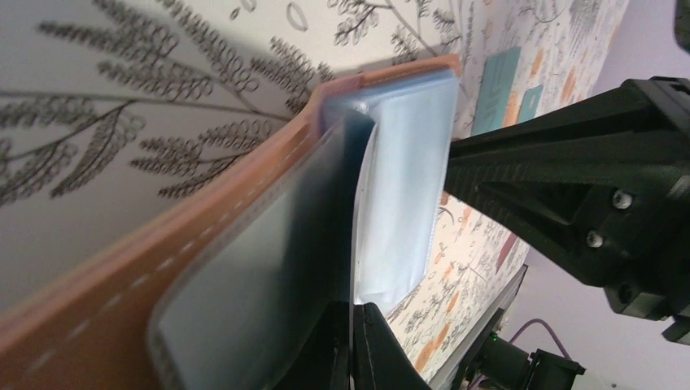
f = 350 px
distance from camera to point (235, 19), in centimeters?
6.6

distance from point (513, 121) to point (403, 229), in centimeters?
17.1

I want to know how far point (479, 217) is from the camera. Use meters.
0.274

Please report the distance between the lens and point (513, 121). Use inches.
10.0

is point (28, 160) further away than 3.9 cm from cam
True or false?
true

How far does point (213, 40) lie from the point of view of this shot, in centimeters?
6.4

